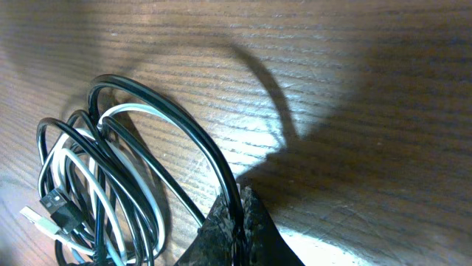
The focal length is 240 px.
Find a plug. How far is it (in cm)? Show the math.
Location: (68, 217)
Edges: (47, 193), (77, 227)
Apparent size = √((77 − 47)² + (227 − 193)²) = 45 px
Real size ≈ 2.8 cm
Depth = focal length × real size ÷ apparent size = 240 × 2.8 ÷ 45 = 14.9 cm
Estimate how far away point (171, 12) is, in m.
0.092
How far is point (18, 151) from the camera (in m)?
0.193
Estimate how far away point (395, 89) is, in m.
0.064
